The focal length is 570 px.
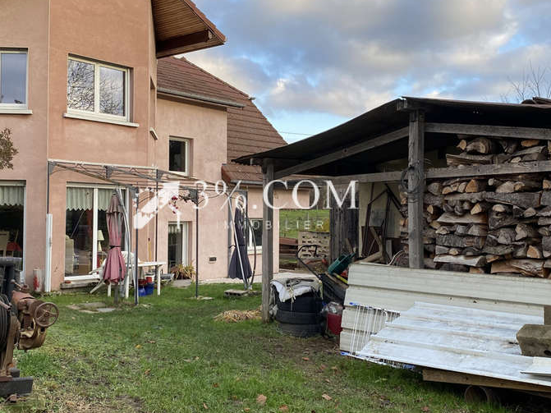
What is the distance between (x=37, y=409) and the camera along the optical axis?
4.79 m

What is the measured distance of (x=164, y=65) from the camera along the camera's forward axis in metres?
19.0

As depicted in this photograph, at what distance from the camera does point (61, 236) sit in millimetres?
12537

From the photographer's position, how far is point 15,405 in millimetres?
4819

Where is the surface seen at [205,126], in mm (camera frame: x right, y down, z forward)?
(-2256, -2587, 18295)

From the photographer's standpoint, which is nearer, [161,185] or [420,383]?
[420,383]

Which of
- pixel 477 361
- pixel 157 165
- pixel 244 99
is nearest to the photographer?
pixel 477 361

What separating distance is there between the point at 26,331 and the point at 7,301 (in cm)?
31

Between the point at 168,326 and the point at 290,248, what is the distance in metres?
17.4

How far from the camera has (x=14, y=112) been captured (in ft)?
40.0

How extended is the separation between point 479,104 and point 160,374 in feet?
15.4

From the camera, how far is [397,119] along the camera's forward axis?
800 cm

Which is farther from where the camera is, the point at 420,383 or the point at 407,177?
the point at 407,177

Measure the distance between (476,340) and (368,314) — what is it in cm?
192

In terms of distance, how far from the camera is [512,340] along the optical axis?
222 inches

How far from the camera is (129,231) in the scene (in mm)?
12504

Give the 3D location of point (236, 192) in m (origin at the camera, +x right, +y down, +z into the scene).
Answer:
(-1.00, -0.35, 14.33)

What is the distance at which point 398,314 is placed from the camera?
24.0 feet

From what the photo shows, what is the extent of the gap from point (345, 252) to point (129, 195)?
502 cm

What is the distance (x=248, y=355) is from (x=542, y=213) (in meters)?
3.95

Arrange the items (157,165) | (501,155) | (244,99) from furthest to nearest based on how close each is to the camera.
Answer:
(244,99), (157,165), (501,155)

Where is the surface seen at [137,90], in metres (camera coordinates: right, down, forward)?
(-3.45, -2.89, 14.13)

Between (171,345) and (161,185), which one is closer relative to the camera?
(171,345)
